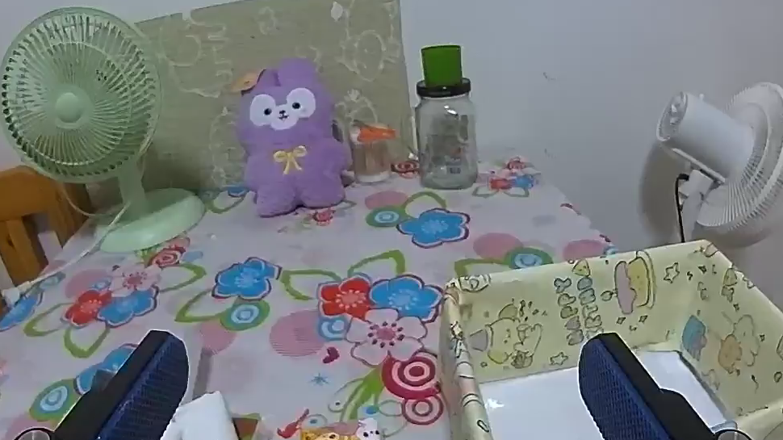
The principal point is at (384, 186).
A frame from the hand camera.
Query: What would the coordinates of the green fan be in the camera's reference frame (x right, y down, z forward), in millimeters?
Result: -337, -120, 471
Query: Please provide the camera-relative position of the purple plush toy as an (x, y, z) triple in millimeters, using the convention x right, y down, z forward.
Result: -107, -49, 634
